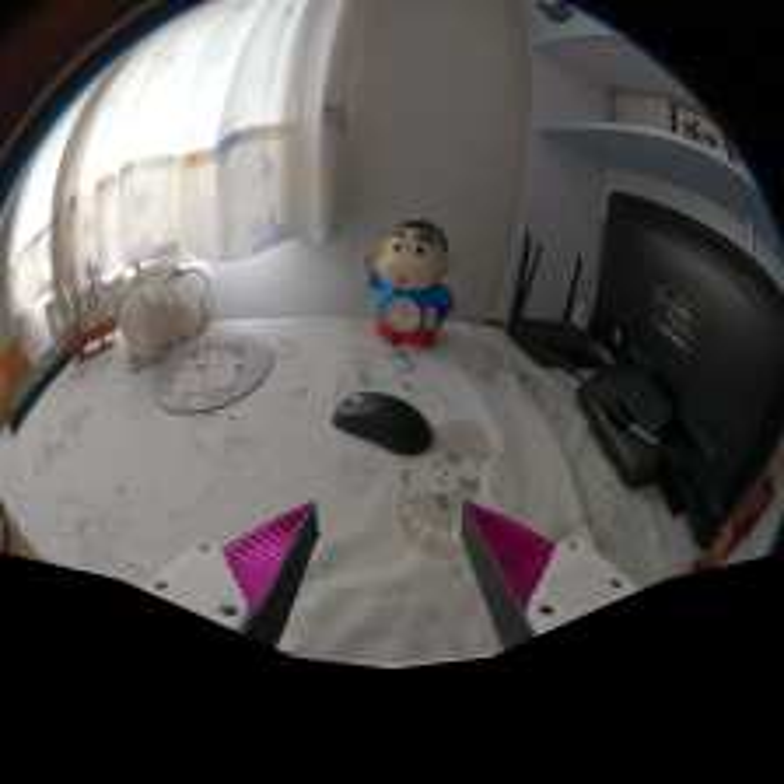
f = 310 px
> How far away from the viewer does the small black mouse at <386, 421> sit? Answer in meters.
0.356 m
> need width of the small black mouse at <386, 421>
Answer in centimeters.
5.9 cm
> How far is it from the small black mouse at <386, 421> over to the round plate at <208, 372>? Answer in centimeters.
31.1 cm
